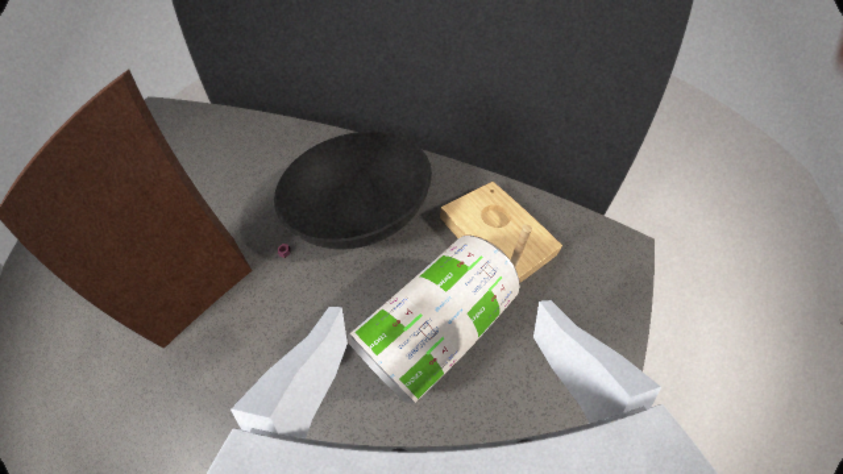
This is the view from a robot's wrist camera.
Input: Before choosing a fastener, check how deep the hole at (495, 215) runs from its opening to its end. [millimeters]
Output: 8
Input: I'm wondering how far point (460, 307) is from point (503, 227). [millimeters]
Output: 123
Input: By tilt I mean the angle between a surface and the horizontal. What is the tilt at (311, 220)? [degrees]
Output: 38
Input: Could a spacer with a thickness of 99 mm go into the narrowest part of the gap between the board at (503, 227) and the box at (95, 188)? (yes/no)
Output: yes
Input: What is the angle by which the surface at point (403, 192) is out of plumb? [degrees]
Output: 54
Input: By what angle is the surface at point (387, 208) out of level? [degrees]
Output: 4
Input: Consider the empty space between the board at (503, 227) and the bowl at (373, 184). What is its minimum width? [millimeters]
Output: 21
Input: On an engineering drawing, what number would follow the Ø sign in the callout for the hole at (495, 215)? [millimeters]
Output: 30
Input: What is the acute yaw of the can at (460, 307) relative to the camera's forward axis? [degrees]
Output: 48
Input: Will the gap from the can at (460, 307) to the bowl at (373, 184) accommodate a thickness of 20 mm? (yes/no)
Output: yes
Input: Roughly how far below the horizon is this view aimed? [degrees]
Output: 53
